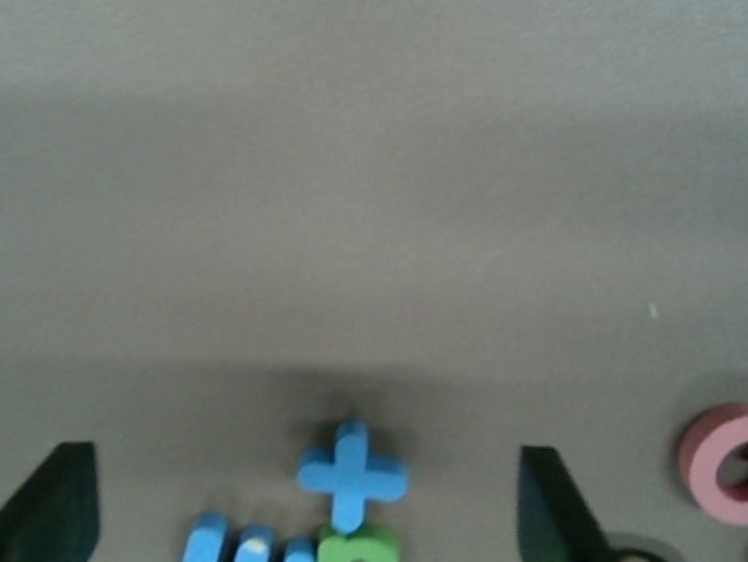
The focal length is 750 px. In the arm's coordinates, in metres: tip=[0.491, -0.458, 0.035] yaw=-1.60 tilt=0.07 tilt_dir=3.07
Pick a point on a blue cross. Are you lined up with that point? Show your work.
Blue cross: pixel (345, 474)
Spot straight below the gripper: (317, 408)
Offset right in the image: about 0.007 m
Offset up in the image: about -0.016 m
Image right, in the arm's axes = (cos(yaw), sin(yaw)) = (cos(-1.60), sin(-1.60)) = (-0.029, -1.000)
Image up, in the arm's axes = (-sin(yaw), cos(yaw)) = (1.000, -0.029)
Move = offset right * image right + offset up * image up = 0.007 * (-0.029, -1.000) + (-0.016) * (1.000, -0.029) = (-0.016, -0.007) m
Goal = tip + move = (0.491, -0.458) + (-0.016, -0.007) = (0.475, -0.465) m
Length of the move = sqrt((-0.016)^2 + (-0.007)^2) = 0.017 m
Lined up (within 0.02 m)? 0.017 < 0.02, so yes
